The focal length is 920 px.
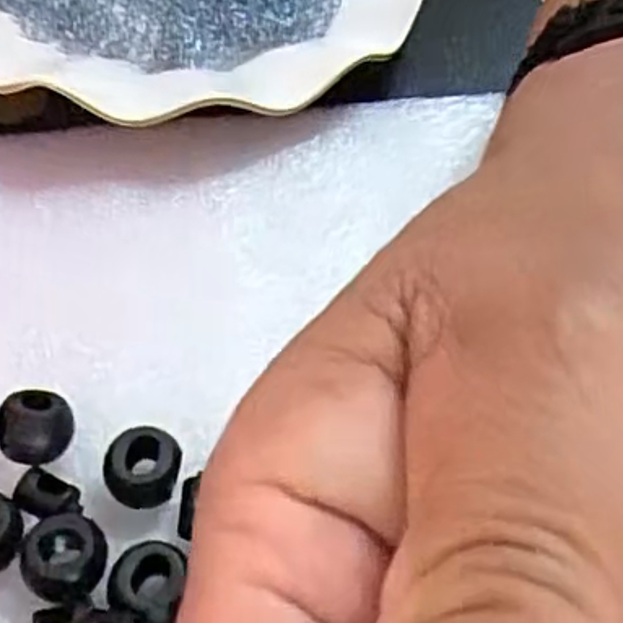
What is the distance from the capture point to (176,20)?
298 millimetres

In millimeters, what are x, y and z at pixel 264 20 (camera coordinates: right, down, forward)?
(-16, -98, 301)

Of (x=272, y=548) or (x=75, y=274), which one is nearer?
(x=272, y=548)

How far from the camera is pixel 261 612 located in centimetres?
9.4

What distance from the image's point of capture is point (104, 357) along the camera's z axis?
232 mm

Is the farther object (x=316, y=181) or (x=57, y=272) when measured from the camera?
(x=316, y=181)

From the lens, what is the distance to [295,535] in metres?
0.097

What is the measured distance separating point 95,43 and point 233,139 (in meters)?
0.062

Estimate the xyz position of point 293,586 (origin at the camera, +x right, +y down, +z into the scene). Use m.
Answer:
(-0.002, 0.028, 0.095)

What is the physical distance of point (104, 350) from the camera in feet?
0.765

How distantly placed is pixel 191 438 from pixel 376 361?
12.1 cm

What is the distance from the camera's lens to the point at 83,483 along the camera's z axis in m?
0.209

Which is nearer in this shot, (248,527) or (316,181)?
(248,527)

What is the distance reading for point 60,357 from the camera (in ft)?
0.753

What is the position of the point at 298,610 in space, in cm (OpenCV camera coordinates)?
(-0.1, 3.0, 9.4)

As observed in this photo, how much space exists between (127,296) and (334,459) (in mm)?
153

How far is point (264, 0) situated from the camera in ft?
1.004

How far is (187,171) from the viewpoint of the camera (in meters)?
0.266

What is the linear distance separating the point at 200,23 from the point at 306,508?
235 mm

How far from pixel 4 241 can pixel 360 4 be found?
0.490 ft

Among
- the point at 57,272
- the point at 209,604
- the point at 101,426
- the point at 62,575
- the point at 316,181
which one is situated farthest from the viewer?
the point at 316,181

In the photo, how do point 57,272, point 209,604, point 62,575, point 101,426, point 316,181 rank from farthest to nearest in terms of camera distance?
1. point 316,181
2. point 57,272
3. point 101,426
4. point 62,575
5. point 209,604
